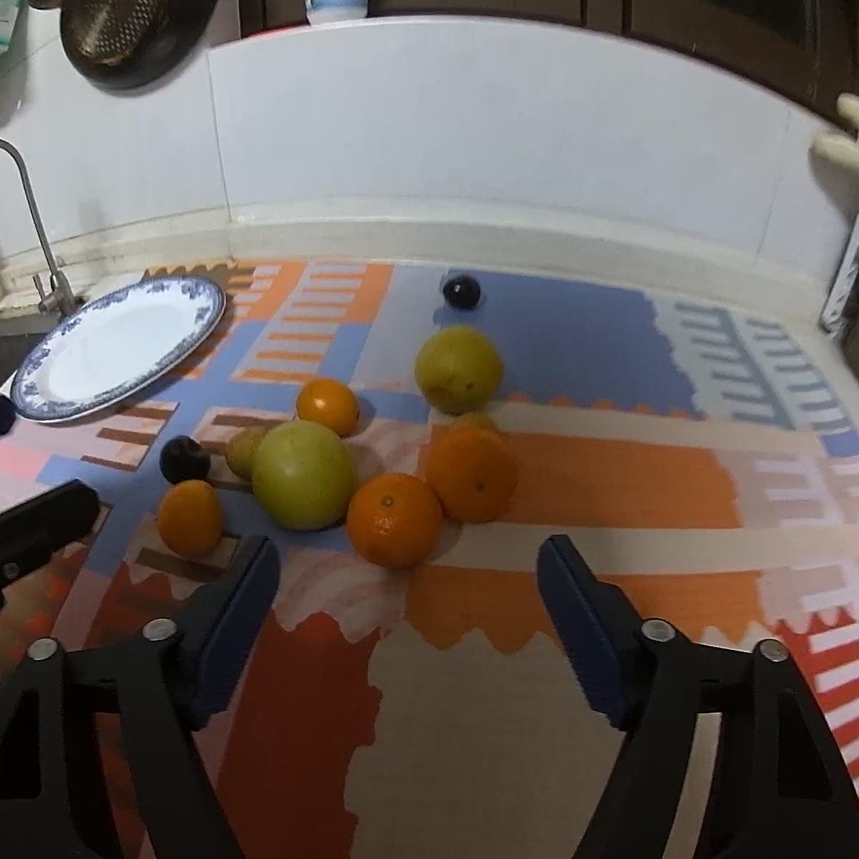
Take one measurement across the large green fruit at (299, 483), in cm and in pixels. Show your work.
Real span ≈ 4.8 cm
Endpoints: (282, 526), (324, 427)
Span in the image = √((324 − 282)² + (526 − 427)²) = 108 px
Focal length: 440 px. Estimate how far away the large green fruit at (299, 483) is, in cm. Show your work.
Distance from the camera = focal length × real span / span in the image = 440 × 4.8 / 108 = 19.6 cm
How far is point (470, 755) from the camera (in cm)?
12.6
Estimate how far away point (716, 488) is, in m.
0.209
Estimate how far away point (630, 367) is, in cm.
29.2
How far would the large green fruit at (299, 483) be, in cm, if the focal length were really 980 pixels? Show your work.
Distance from the camera = focal length × real span / span in the image = 980 × 4.8 / 108 = 43.6 cm
